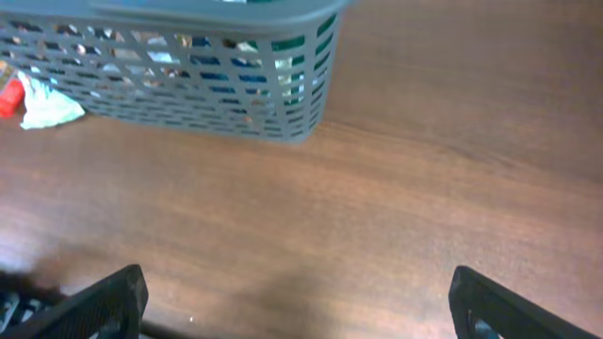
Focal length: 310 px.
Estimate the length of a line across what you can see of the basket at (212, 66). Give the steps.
True size ~ 32.5 cm
Edges: (23, 71), (330, 71)
Apparent size = 330 - 23 = 307 px
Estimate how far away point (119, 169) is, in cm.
45.9
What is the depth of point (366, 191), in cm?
41.8
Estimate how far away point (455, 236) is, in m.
0.389
